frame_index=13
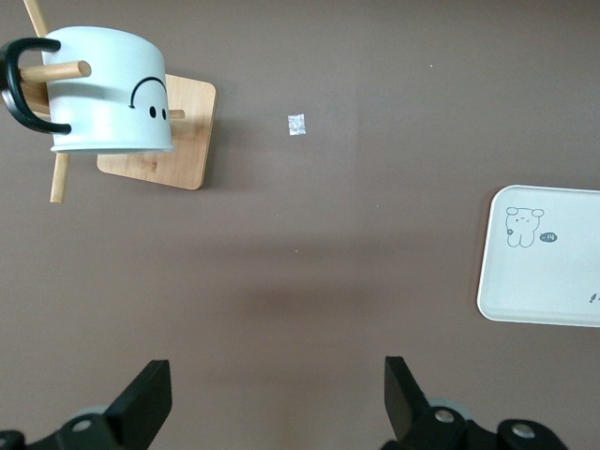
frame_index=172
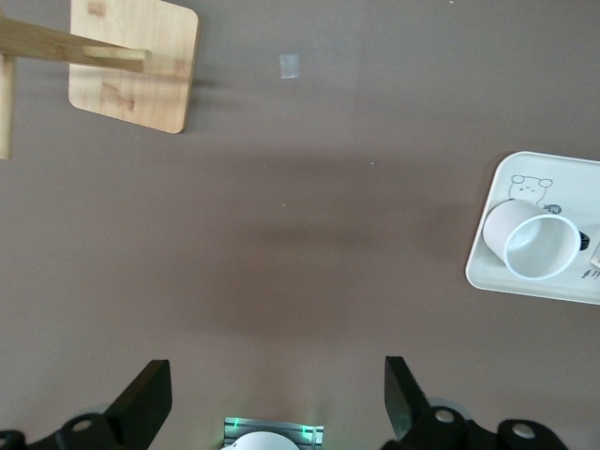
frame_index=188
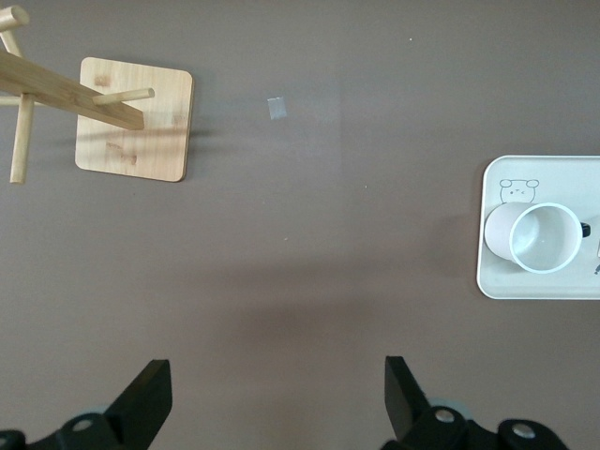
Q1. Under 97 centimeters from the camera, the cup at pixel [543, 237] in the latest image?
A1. Yes

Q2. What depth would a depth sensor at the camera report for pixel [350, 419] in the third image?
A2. About 59.3 centimeters

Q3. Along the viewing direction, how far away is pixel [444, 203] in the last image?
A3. About 55.0 centimeters

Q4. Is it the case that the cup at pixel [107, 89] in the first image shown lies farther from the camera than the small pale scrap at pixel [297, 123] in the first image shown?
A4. No

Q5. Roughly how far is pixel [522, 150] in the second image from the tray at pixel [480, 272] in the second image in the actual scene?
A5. About 19.2 centimeters

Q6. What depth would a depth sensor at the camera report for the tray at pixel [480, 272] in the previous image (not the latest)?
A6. About 57.1 centimeters

